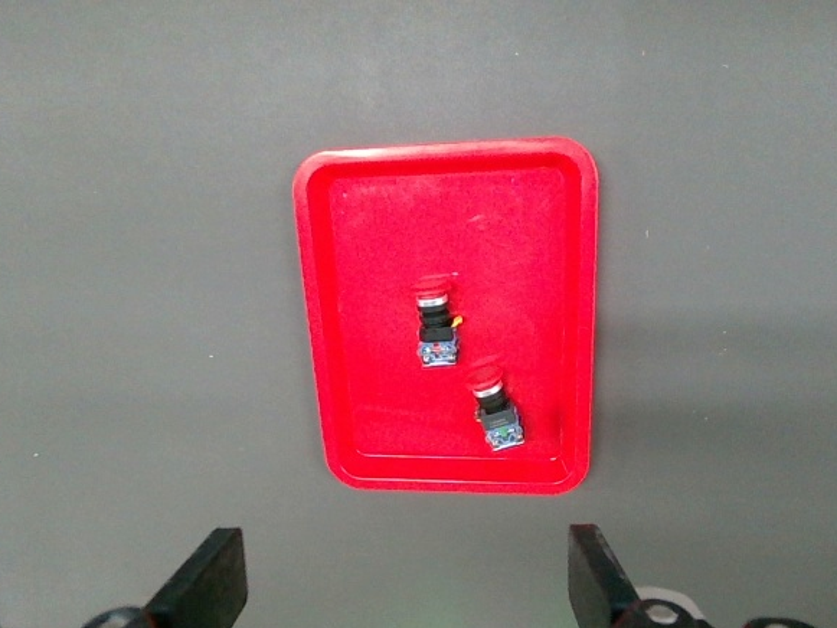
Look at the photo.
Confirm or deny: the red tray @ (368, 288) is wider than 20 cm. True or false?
true

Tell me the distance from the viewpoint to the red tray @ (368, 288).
approximately 54.4 cm

